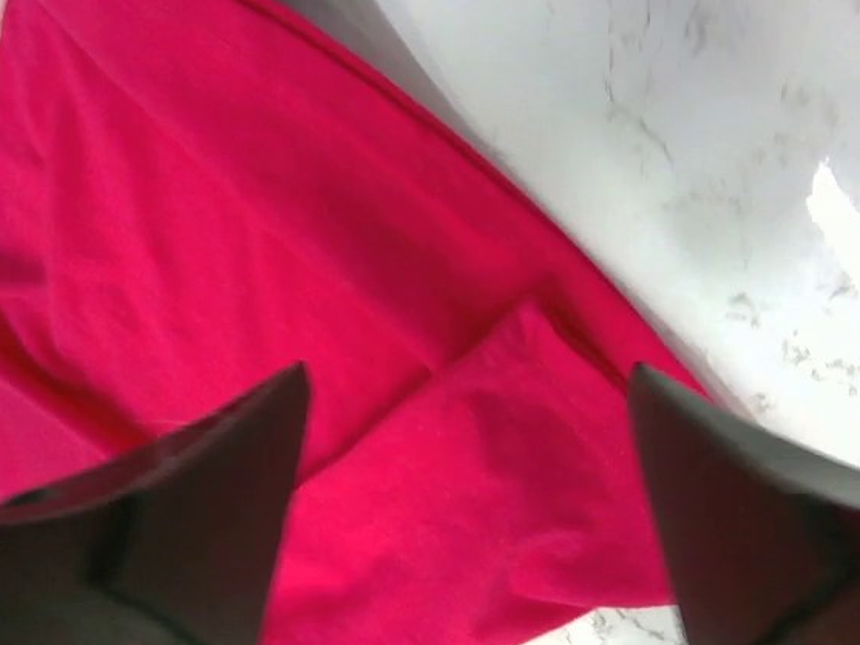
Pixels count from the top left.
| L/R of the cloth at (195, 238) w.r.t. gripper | Left. |
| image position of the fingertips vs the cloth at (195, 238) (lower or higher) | Lower. |
